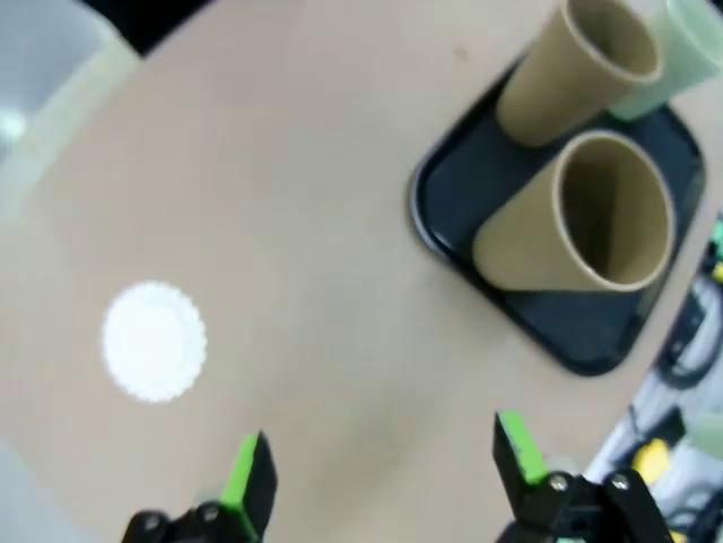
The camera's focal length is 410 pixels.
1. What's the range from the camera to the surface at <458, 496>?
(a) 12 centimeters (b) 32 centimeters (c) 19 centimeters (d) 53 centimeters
(b)
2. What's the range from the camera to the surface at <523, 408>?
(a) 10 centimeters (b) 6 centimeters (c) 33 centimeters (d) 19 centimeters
(c)
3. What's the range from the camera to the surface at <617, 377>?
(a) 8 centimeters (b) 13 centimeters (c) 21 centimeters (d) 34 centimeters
(d)
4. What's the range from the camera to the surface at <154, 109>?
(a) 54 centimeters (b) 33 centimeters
(b)
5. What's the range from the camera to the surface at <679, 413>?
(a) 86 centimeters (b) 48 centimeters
(b)
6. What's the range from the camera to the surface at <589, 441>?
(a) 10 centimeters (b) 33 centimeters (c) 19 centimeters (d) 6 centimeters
(b)
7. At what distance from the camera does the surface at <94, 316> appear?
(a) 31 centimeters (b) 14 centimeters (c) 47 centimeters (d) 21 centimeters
(a)
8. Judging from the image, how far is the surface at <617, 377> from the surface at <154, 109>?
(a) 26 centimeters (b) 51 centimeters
(b)
